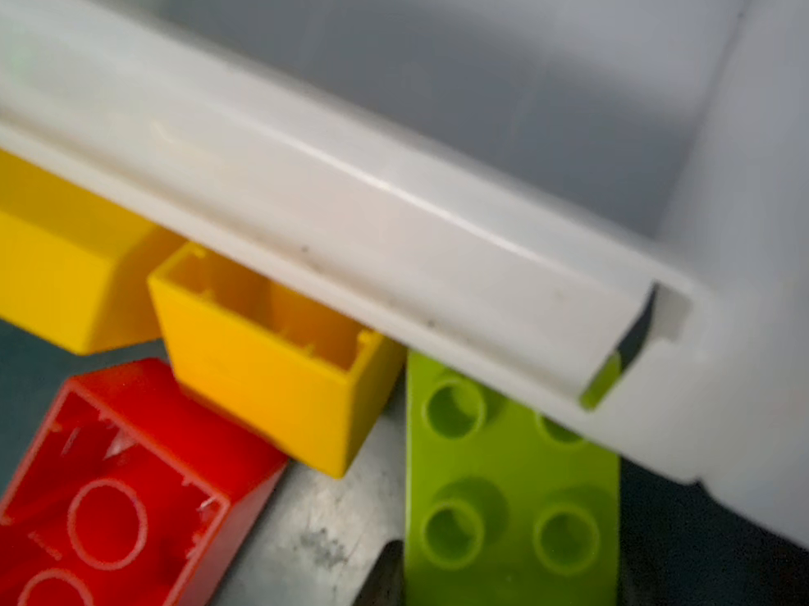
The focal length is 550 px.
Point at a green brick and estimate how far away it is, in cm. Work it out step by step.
Pixel: (510, 480)
Edges: (404, 567), (617, 570)
Span in pixels = √((617 − 404)² + (570 − 567)²) = 213 px
Real span ≈ 2.9 cm
Depth = focal length × real span ÷ span in pixels = 550 × 2.9 ÷ 213 = 7.5 cm
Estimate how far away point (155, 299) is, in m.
0.078
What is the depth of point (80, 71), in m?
0.064
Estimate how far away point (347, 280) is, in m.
0.072
